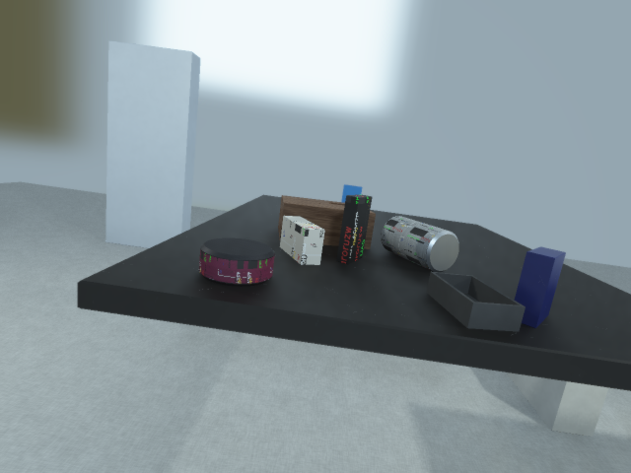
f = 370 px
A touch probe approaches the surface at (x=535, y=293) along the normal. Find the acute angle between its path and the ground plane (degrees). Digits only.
0
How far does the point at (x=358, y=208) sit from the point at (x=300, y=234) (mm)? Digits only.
92
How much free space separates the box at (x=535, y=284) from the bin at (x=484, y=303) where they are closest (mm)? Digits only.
10
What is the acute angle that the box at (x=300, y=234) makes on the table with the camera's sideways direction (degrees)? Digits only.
66
